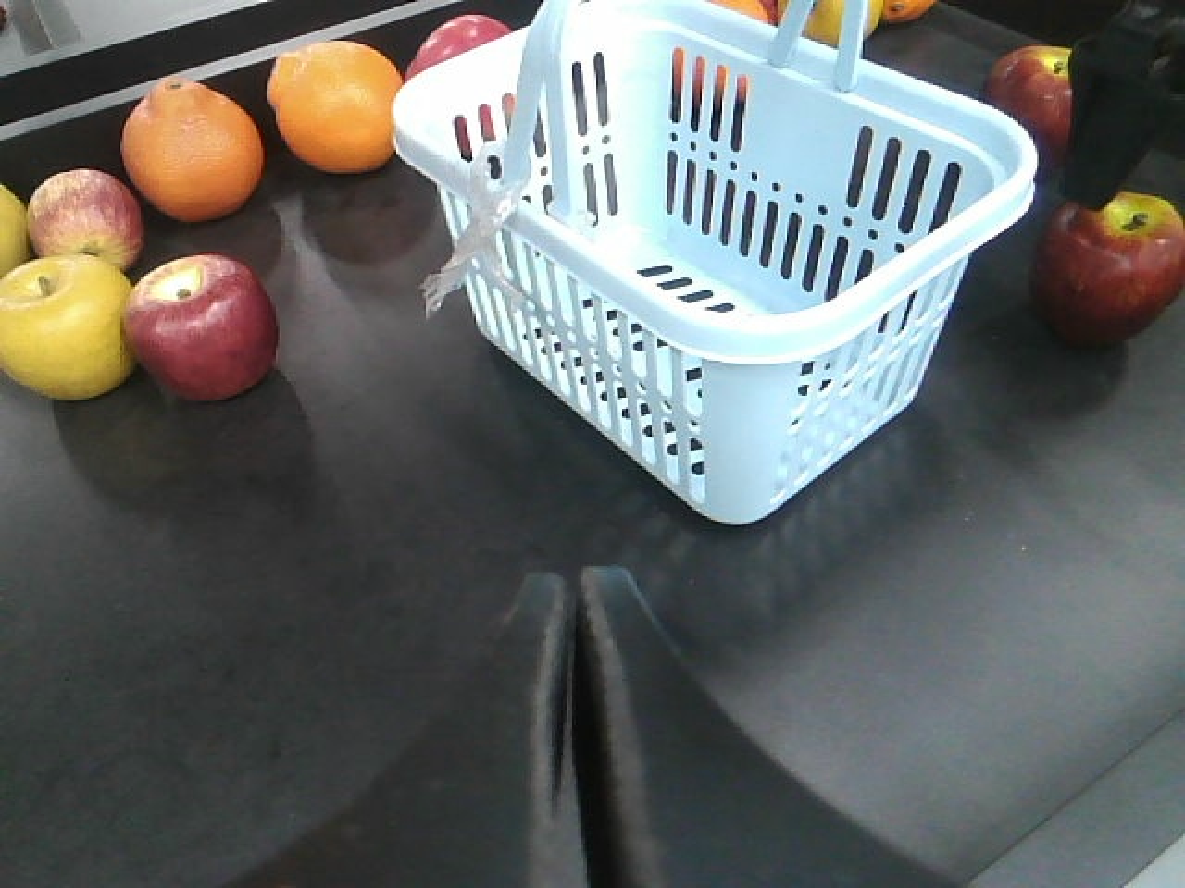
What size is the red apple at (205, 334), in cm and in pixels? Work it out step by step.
Real span ≈ 8.3 cm
Endpoints: (170, 263), (236, 395)
Span in the image = √((236 − 170)² + (395 − 263)²) = 148 px
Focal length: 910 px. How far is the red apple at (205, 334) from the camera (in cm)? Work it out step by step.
Distance = focal length × real span / span in the image = 910 × 8.3 / 148 = 51.0 cm
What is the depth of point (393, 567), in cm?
44.8
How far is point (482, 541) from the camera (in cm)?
45.4
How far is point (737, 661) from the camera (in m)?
0.398
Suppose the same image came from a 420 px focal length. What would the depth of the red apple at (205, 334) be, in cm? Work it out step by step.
Distance = focal length × real span / span in the image = 420 × 8.3 / 148 = 23.6 cm
